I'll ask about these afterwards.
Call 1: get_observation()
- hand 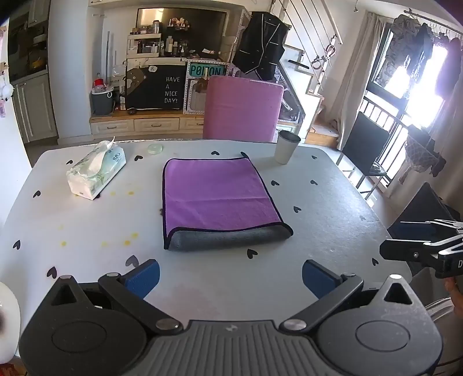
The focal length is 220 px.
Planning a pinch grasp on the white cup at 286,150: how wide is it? Looks like 6.6 centimeters.
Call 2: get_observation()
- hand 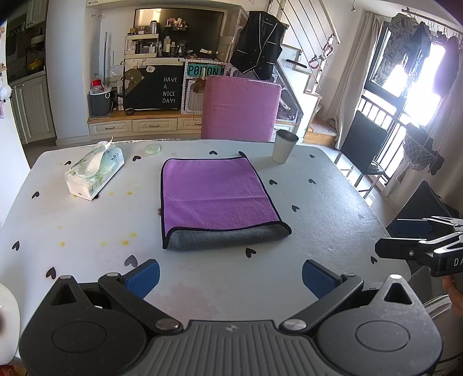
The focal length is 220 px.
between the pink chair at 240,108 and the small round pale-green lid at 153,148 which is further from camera The pink chair is deeper.
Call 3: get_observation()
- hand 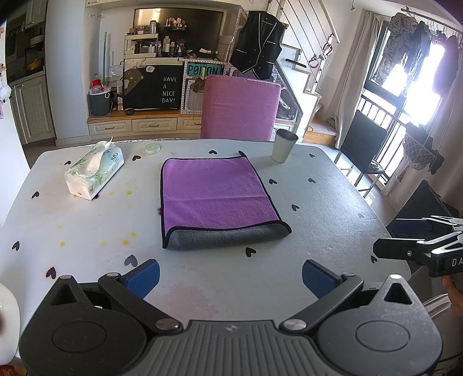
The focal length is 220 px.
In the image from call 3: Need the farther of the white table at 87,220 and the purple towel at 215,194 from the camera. the purple towel
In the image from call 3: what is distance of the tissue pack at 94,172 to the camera It's 46.0 centimeters away.
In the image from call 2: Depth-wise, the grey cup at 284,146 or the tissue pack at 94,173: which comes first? It's the tissue pack.
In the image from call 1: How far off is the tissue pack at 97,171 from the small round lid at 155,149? Best guess: 23.0 centimeters.
